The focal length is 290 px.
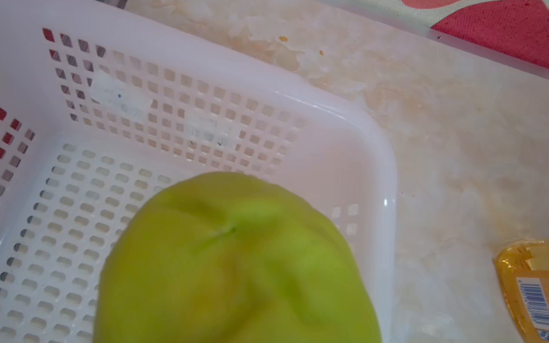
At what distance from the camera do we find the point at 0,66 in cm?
14.9

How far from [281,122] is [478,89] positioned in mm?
295

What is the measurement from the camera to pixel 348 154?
17.9 centimetres

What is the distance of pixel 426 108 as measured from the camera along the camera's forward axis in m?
0.34

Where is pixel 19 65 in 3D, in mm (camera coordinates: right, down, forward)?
(-154, -60, 154)

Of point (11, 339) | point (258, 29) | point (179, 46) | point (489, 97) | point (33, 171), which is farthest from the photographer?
point (489, 97)

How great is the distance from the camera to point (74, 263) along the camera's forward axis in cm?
19.1

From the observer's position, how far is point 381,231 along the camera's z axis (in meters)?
0.16

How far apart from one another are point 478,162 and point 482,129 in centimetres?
4.0

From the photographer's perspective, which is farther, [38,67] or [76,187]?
[76,187]

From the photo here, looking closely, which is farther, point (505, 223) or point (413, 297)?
point (505, 223)

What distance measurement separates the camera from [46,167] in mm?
200

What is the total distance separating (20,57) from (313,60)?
0.25 metres

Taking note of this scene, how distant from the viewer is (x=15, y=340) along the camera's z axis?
170 millimetres

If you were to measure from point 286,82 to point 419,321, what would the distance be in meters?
0.22

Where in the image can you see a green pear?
(236,303)

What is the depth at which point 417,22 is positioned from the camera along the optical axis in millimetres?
397

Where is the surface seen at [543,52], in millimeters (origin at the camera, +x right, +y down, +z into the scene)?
(334, -143, 423)
